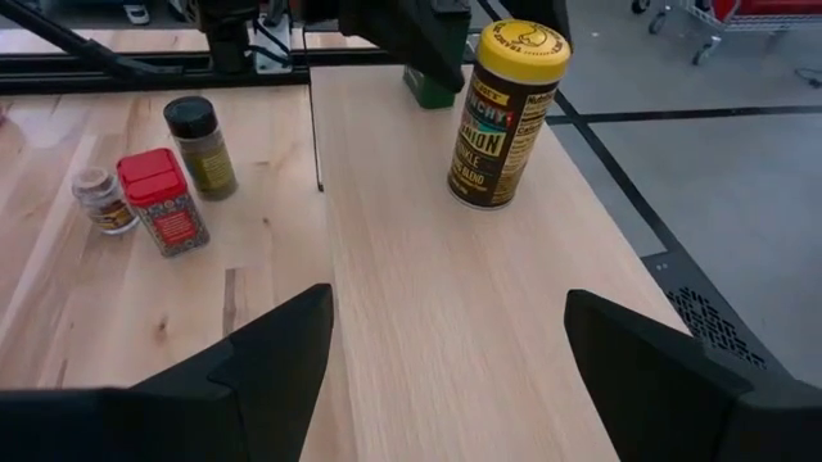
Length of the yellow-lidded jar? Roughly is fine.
about 11 centimeters
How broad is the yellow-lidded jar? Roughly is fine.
about 4 centimeters
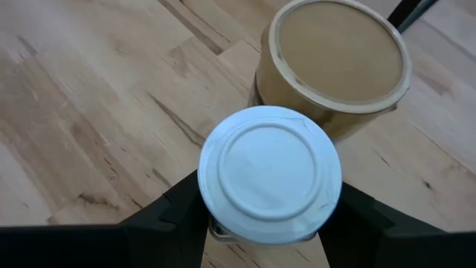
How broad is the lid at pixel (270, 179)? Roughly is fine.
about 4 centimeters
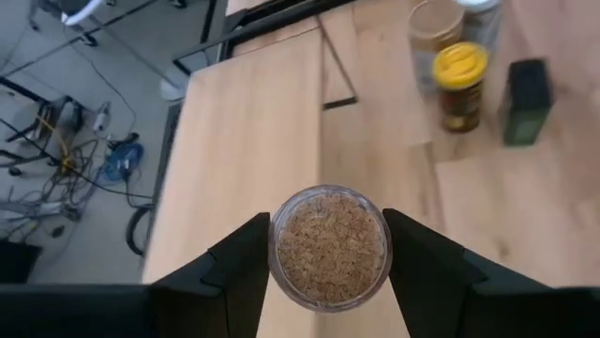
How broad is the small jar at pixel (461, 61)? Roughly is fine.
about 5 centimeters
